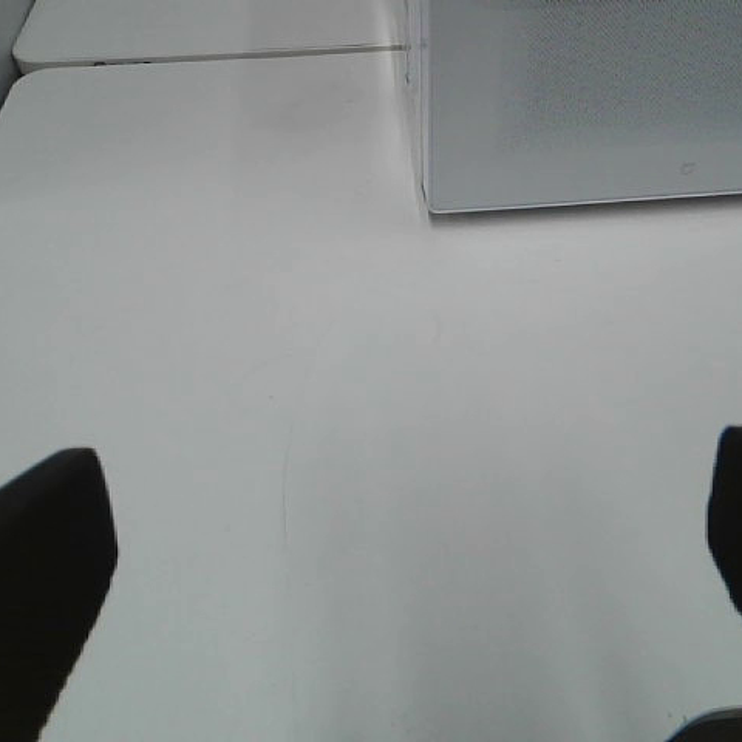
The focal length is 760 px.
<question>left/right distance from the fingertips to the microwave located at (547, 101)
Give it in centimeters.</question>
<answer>My estimate is 8.5 cm right.</answer>
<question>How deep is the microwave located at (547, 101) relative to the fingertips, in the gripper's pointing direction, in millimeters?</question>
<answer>Close to 371 mm.</answer>
